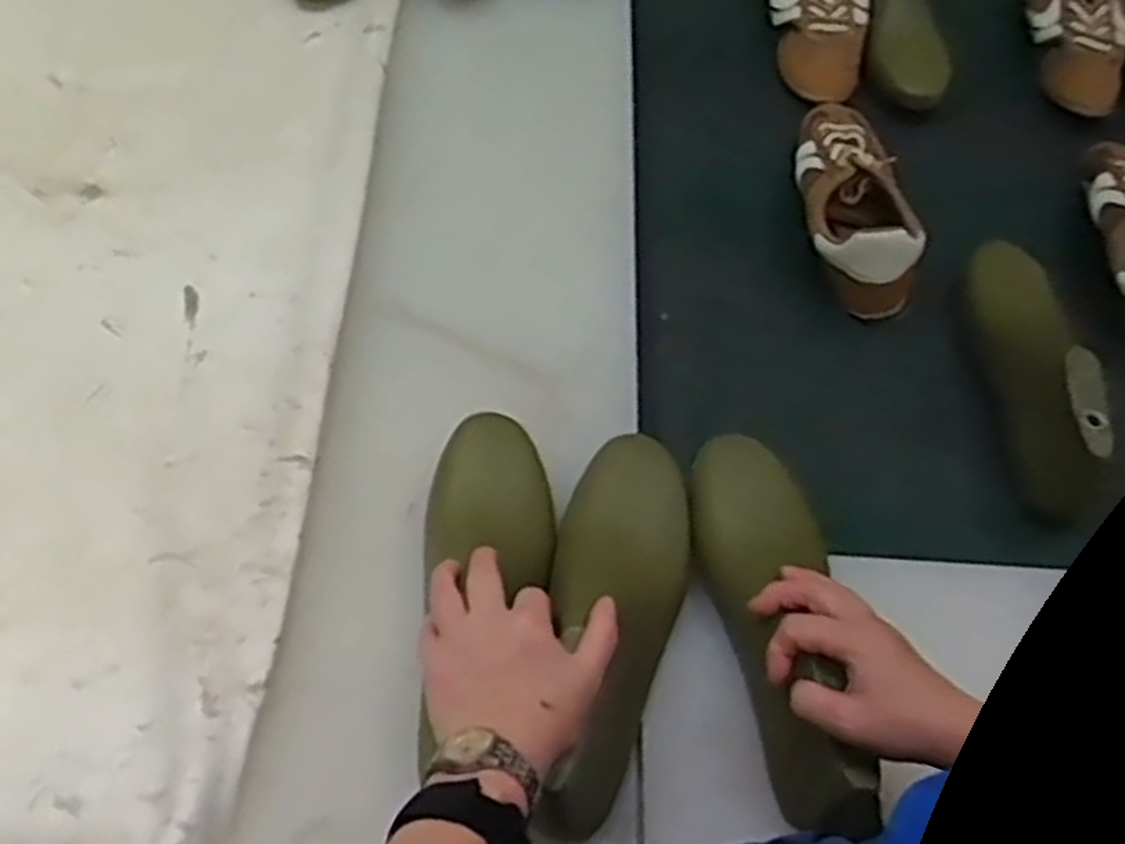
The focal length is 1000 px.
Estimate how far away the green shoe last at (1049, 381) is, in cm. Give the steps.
Edge pixels: (995, 239), (1076, 518)
Real span parallel to the image plane ≈ 24.0 cm
Apparent span = √((1076 − 995)² + (518 − 239)²) = 291 px
Depth = focal length × real span / apparent span = 1000 × 24.0 / 291 = 82.5 cm
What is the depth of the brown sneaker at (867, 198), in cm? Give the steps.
Edge pixels: (812, 108), (901, 310)
Real span parallel to the image plane ≈ 20.5 cm
Apparent span = √((901 − 812)² + (310 − 108)²) = 221 px
Depth = focal length × real span / apparent span = 1000 × 20.5 / 221 = 92.8 cm
